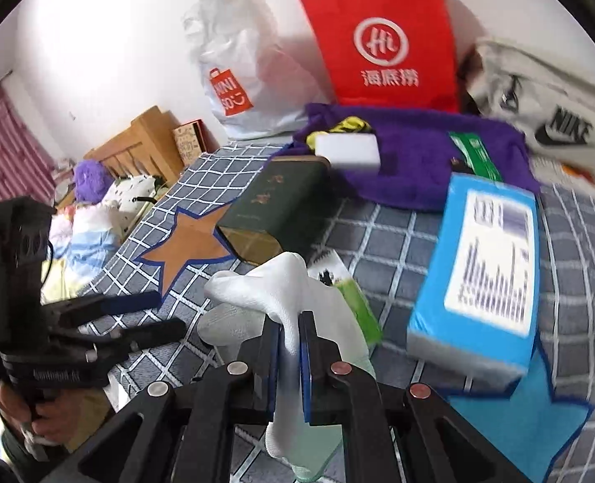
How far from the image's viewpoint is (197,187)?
455 mm

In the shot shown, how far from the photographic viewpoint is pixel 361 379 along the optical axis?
0.071 metres

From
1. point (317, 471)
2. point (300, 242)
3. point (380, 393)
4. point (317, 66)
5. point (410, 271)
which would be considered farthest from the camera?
point (317, 66)

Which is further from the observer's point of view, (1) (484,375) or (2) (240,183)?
(2) (240,183)

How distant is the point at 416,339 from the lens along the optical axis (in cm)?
13.9

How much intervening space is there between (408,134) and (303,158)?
20.5 centimetres

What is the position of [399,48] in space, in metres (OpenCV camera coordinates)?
(0.159, -0.299, 0.288)

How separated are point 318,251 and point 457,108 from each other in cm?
33.5

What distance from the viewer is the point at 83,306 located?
15.4 centimetres

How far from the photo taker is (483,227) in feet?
0.505

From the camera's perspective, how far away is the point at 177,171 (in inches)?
36.43

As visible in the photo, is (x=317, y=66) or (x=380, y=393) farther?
(x=317, y=66)

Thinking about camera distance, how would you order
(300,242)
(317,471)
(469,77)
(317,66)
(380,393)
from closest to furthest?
(380,393) → (317,471) → (300,242) → (469,77) → (317,66)

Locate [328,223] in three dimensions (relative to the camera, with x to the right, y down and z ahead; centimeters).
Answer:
(3.4, -2.0, 28.6)

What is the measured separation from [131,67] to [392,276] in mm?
1134

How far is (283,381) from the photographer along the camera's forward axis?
0.322ft

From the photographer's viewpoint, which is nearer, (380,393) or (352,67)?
(380,393)

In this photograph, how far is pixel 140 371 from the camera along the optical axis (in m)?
0.216

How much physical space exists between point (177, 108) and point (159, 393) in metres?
0.991

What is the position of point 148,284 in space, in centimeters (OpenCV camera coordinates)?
(-21.1, 5.9, 31.6)

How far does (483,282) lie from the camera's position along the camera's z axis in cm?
13.1

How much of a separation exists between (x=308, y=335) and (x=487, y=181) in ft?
0.675

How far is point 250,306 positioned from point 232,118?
46.2 centimetres
